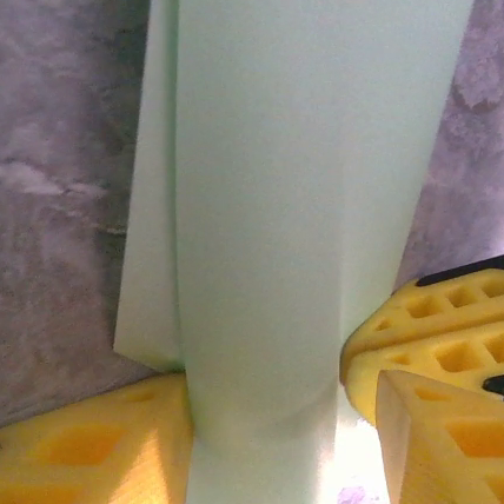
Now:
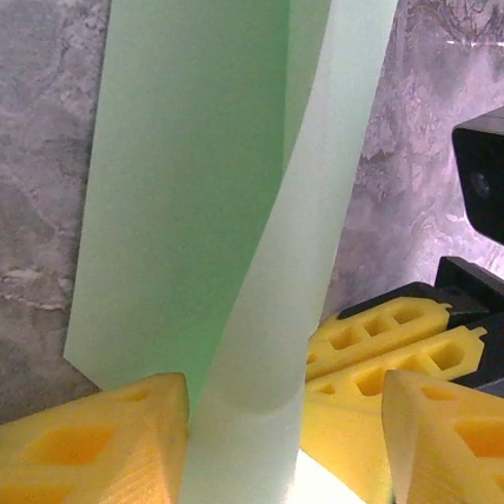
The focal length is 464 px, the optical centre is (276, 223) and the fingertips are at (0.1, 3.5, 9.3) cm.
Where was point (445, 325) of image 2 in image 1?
out of view
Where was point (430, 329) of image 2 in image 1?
out of view
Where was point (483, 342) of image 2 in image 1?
out of view
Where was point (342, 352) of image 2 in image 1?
[420, 322]
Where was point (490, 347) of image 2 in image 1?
out of view
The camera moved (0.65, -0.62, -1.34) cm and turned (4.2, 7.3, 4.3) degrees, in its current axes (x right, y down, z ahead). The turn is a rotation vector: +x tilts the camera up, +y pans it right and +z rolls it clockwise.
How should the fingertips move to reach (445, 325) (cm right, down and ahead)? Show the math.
Same point in image 1: out of view, so can't triangulate
Depth by eye: about 15.1 cm
Right of the camera = (x - centre x) * depth / focal length = (445 - 276) * 15.1 / 464 = 5.5 cm
Down from the camera = (y - centre y) * depth / focal length = (325 - 223) * 15.1 / 464 = 3.3 cm
From the fingertips = (right, down, depth) - fingertips = (5.5, 3.3, 15.1) - (0.1, 3.5, 9.3) = (5.4, -0.2, 5.8) cm
Would the fingertips close on that exact spot? no
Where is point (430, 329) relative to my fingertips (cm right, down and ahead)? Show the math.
Same point in image 1: out of view, so can't triangulate
Depth by eye: about 15.0 cm
Right of the camera = (x - centre x) * depth / focal length = (430 - 276) * 15.0 / 464 = 5.0 cm
Down from the camera = (y - centre y) * depth / focal length = (329 - 223) * 15.0 / 464 = 3.4 cm
From the fingertips = (right, down, depth) - fingertips = (5.0, 3.4, 15.0) - (0.1, 3.5, 9.3) = (4.9, -0.1, 5.7) cm
Would the fingertips close on that exact spot? no
